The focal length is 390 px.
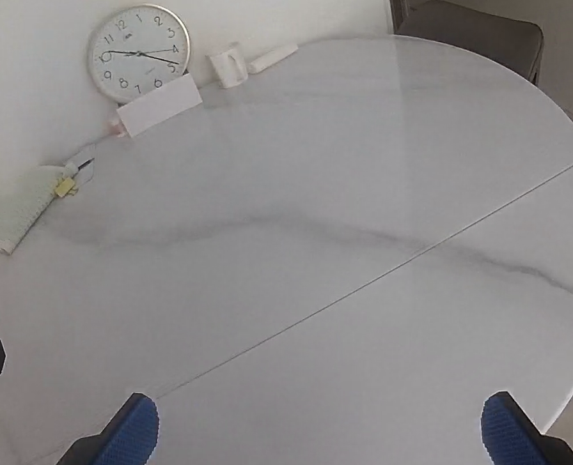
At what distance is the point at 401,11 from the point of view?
2563 millimetres

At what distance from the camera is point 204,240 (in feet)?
1.83

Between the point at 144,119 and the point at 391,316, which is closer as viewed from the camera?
the point at 391,316

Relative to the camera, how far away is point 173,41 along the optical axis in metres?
0.83

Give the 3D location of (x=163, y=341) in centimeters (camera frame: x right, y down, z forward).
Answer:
(-15.2, 12.8, 45.1)

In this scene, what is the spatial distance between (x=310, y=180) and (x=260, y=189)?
78 millimetres

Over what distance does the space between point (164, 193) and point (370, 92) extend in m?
0.44

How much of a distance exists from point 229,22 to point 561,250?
0.91m

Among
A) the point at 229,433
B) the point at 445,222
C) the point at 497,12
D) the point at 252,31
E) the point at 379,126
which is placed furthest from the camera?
the point at 497,12

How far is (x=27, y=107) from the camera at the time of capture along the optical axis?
2.633 ft

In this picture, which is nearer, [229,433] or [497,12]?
[229,433]

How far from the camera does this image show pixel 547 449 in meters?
0.07

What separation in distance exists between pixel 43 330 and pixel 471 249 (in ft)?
2.05

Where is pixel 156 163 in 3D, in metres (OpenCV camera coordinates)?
(-0.261, -0.143, 0.758)

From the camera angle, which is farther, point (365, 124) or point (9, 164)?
point (9, 164)

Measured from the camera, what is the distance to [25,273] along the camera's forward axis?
64.6 cm

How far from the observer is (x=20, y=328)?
21.46 inches

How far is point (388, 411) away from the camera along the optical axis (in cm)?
33.0

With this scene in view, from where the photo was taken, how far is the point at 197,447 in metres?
0.35

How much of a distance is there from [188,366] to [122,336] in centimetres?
12.1

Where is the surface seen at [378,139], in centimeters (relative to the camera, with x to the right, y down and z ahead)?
(14.8, -15.5, 62.3)

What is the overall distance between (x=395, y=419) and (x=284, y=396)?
4.42 inches

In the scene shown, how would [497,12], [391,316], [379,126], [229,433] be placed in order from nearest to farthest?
[229,433] < [391,316] < [379,126] < [497,12]
